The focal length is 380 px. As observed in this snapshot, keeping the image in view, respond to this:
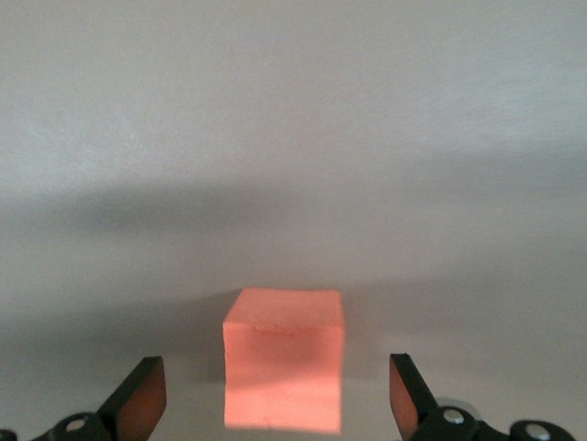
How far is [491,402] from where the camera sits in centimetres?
25.6

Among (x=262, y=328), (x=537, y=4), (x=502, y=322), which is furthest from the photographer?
(x=502, y=322)

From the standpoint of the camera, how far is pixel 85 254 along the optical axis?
260 mm

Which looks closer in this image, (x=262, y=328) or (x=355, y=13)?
(x=262, y=328)

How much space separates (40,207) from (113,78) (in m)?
0.10

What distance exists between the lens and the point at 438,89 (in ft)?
0.74

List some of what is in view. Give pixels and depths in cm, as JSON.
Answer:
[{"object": "small bright orange foam cube", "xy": [284, 360], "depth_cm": 18.8}]

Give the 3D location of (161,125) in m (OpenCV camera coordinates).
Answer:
(-0.083, -0.060, 0.242)

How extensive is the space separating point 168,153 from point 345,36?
5.14 inches

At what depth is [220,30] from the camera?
23.0 cm

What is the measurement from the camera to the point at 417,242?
24.3cm

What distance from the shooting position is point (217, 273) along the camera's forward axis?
0.26 m

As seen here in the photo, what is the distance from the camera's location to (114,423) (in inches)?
4.44

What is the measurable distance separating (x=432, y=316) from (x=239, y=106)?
0.18 m

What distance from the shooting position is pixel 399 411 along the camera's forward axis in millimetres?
133

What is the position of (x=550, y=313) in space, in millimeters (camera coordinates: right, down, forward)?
(168, 61, 243)

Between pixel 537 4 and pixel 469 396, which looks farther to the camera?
pixel 469 396

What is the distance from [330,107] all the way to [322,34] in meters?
0.04
